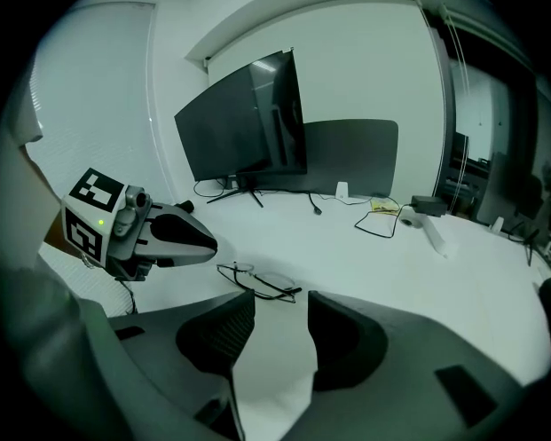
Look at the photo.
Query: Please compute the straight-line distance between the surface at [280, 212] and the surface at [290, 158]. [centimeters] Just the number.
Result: 17.3
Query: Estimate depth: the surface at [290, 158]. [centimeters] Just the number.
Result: 39.7
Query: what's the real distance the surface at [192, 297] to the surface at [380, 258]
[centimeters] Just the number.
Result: 34.7
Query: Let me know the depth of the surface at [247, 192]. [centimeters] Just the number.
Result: 66.3
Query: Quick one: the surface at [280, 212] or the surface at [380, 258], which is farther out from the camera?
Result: surface at [280, 212]
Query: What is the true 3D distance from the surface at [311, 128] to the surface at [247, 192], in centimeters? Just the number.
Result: 41.1
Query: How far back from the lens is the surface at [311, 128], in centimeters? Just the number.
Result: 38.6
